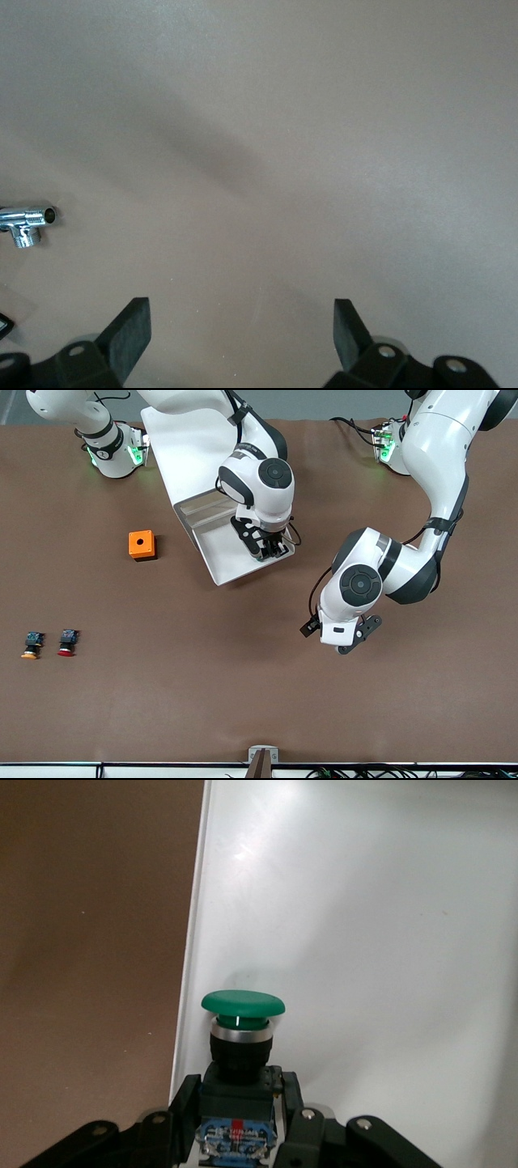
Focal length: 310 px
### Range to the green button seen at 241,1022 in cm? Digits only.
13.5

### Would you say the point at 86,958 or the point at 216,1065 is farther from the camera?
point at 86,958

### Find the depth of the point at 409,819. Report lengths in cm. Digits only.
16.3

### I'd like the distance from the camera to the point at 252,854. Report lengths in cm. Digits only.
16.3

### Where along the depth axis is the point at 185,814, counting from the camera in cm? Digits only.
24.2

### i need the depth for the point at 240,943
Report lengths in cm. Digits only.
16.7

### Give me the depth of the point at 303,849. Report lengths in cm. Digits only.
16.3

